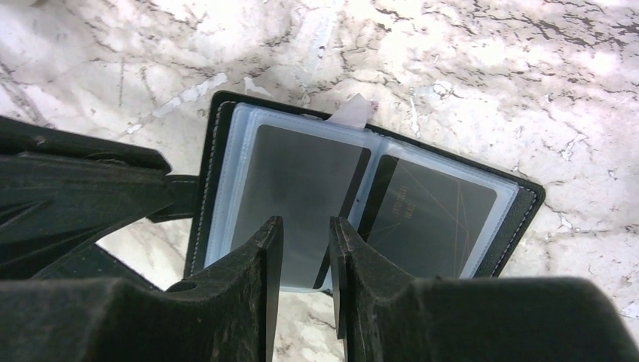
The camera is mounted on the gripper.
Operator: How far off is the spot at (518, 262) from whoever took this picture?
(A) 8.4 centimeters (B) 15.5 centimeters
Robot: B
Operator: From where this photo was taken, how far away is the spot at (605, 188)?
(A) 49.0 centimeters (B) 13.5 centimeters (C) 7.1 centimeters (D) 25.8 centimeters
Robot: B
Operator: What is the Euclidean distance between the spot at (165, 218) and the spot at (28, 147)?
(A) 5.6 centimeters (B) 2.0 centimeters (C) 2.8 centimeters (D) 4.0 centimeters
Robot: A
